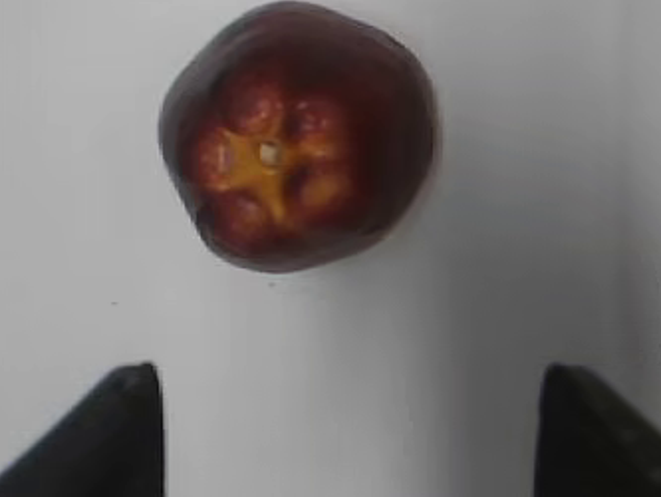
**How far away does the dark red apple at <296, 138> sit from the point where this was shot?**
About 24 cm.

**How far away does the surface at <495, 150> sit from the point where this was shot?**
About 32 cm.

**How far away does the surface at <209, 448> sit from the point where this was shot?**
About 33 cm.

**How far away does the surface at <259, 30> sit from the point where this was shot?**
About 26 cm.

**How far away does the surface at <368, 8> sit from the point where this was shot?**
About 31 cm.

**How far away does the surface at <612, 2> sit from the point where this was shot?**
About 31 cm.

